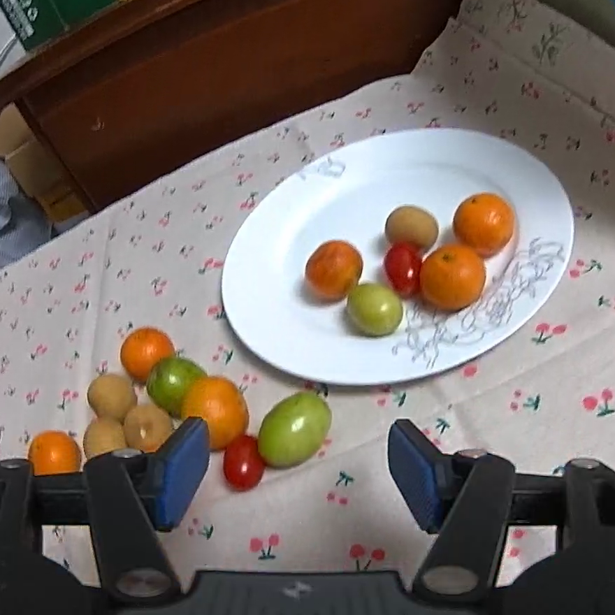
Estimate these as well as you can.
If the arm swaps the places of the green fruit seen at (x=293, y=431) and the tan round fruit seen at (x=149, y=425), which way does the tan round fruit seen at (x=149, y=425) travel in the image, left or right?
right
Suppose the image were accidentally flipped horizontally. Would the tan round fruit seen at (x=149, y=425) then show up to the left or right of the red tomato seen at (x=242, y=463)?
right
